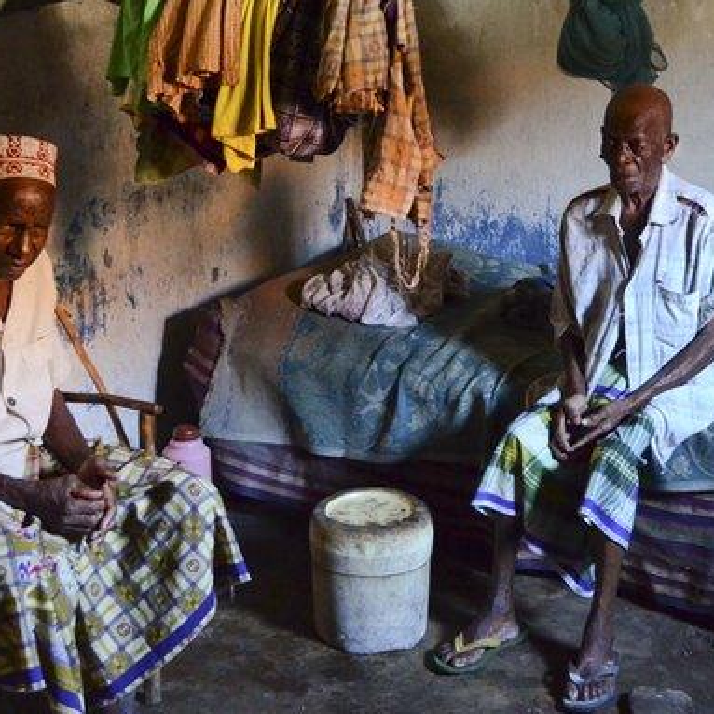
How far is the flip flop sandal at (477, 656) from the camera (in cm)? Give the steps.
Edge pixels: (428, 650), (513, 645)
True size: about 24.4 cm
Size in pixels = sqrt((513 - 428)^2 + (650 - 645)^2) = 85 px
Focal length: about 1220 px
Distance from the camera = focal length * true size / size in pixels = 1220 * 24.4 / 85 = 350.2 cm
